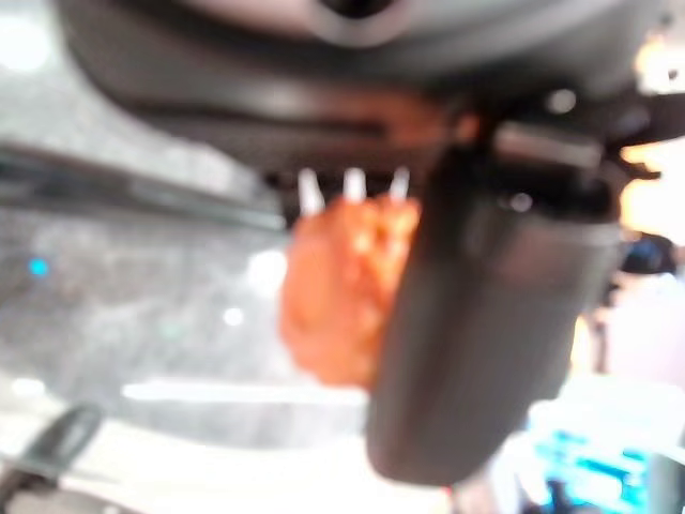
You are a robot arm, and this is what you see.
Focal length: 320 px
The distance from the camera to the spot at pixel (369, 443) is 9 cm.
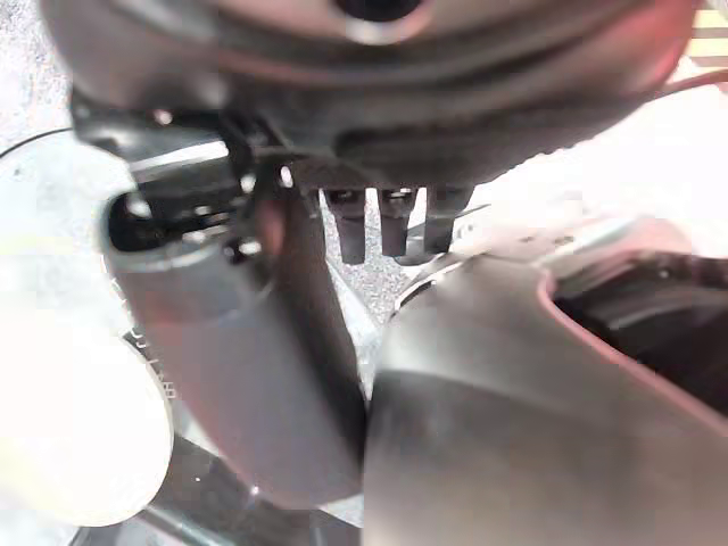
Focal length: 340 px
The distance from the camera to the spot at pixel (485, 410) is 7 cm.
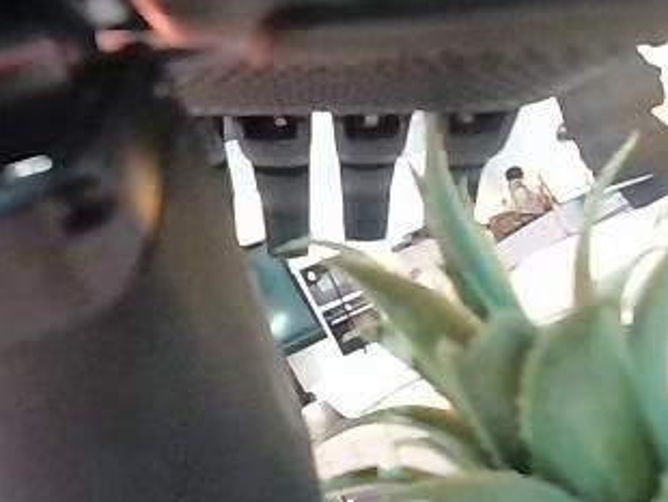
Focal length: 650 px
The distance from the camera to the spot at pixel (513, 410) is 11 cm.
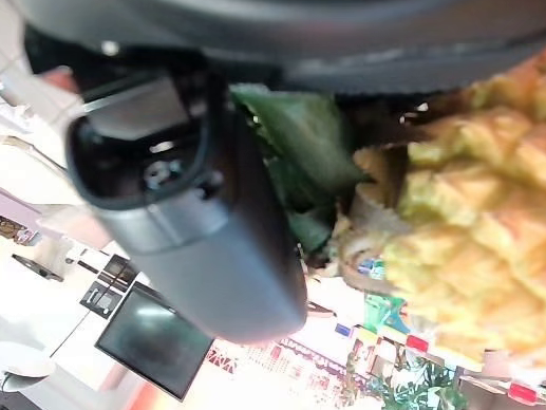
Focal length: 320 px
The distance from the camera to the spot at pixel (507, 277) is 7 cm.
